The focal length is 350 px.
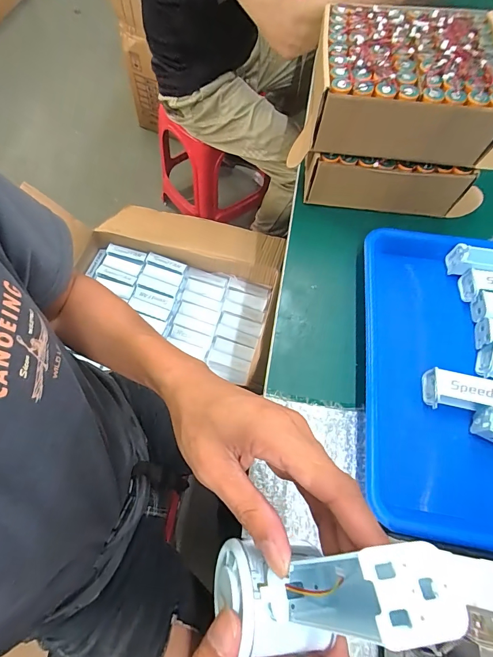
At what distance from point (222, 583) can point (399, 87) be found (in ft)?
1.514

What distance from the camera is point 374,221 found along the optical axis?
0.507 m

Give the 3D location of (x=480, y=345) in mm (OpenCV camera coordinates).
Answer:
(255, 18, 414)

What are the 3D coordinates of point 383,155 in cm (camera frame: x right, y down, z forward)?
(15.8, -20.4, 42.5)

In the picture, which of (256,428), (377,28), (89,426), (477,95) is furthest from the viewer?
(377,28)

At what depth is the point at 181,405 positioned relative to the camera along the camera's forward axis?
9.23 inches

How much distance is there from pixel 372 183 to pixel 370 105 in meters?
0.099

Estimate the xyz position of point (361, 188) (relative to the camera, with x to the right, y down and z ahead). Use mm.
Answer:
(144, -180, 460)

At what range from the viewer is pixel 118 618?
0.466 metres

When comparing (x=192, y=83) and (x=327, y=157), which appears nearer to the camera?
(x=327, y=157)

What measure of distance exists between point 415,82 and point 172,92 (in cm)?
71.4

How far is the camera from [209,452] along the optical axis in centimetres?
21.1

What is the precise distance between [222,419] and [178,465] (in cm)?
38.2

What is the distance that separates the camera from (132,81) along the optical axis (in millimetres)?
1497

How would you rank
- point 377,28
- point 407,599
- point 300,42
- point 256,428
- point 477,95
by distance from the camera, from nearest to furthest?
point 407,599 → point 256,428 → point 477,95 → point 377,28 → point 300,42

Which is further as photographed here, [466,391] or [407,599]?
[466,391]

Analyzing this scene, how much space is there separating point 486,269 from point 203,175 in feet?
3.240

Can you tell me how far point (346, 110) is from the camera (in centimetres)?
37.9

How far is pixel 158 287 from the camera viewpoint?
84.9 cm

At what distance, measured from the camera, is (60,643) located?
0.449 m

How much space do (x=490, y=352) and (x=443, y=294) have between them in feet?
0.313

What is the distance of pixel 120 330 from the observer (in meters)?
0.318

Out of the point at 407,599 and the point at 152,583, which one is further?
the point at 152,583
